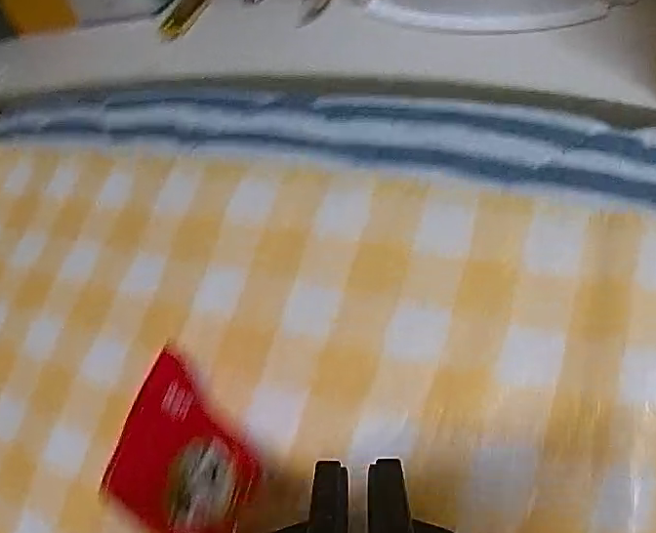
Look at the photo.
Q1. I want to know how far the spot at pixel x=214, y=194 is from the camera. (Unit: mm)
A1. 251 mm.

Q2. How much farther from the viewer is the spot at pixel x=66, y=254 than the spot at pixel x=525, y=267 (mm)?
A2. 70 mm.

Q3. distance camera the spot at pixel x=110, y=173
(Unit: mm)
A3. 280 mm.

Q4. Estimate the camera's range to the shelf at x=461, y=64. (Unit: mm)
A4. 264 mm.

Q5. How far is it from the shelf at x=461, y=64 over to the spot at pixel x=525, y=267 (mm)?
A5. 118 mm.

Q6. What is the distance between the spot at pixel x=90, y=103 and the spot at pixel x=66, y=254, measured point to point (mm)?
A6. 112 mm.

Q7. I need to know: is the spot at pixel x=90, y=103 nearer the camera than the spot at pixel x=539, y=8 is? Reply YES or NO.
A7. NO.

